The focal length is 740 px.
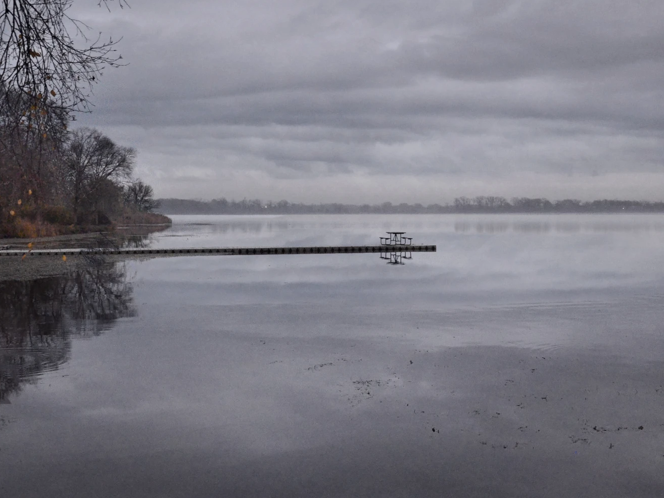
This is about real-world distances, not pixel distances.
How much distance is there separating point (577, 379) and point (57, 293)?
1655 centimetres

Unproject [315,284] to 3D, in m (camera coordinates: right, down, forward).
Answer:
(-0.55, 1.27, 26.77)

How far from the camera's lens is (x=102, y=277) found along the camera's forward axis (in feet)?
92.9

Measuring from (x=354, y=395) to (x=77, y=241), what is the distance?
46994mm

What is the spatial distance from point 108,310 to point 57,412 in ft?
32.5

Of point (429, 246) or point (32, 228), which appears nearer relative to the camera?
point (429, 246)

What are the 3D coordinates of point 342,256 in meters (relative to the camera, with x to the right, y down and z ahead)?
(0.65, 0.41, 42.36)

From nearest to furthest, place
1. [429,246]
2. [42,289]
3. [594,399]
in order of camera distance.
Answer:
[594,399] < [42,289] < [429,246]

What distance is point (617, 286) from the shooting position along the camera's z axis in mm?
25632

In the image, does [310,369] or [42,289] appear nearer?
[310,369]

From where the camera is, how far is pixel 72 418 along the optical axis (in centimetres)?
949

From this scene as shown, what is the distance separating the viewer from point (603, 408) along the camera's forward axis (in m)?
9.83

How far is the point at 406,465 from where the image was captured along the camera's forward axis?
784 cm

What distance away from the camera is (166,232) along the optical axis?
78632 millimetres

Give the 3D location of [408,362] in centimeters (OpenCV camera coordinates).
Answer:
(134, 196, 1276)

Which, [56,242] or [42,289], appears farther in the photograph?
[56,242]

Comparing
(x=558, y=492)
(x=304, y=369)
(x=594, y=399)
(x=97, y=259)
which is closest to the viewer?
(x=558, y=492)

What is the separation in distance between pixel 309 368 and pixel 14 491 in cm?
583

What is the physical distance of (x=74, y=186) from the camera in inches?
2617

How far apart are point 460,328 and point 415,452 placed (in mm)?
8534

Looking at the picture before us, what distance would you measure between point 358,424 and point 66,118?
4913 millimetres

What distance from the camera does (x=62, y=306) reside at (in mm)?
20041

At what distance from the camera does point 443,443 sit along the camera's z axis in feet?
27.8
